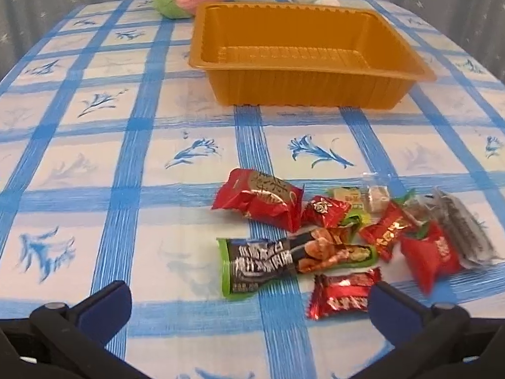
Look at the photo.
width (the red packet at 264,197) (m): 0.035
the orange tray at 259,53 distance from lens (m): 0.499
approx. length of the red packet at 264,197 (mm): 63
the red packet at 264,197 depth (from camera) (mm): 268
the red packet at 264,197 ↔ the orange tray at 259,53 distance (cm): 30.8
